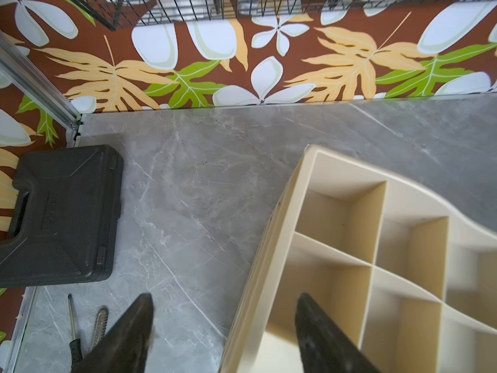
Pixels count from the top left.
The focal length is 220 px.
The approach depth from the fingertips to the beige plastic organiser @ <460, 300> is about 4.3 cm.
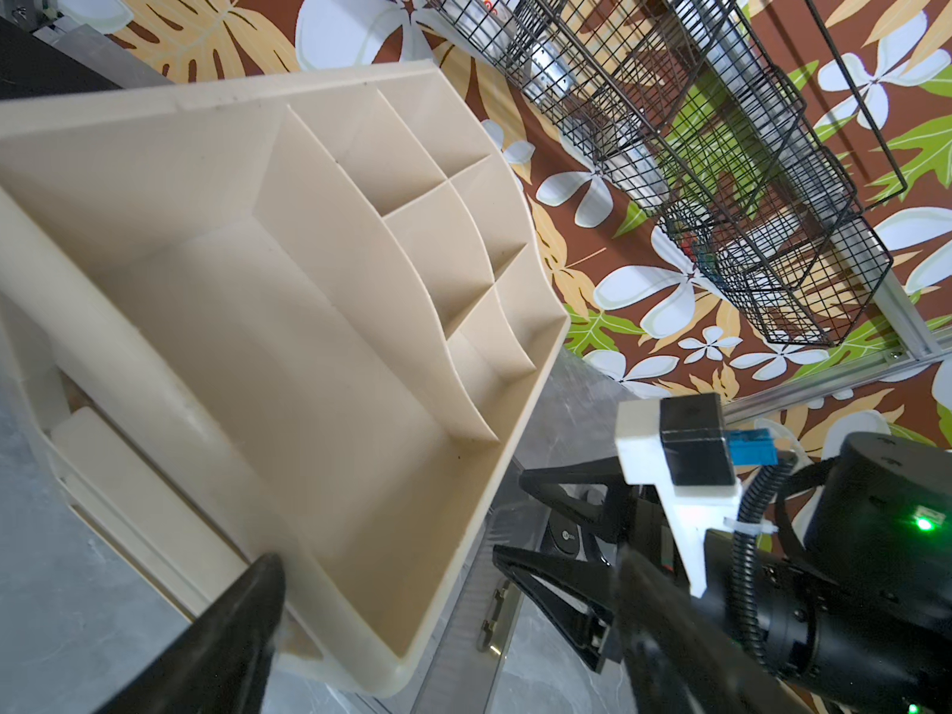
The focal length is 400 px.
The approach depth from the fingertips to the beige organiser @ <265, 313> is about 10.5 cm.
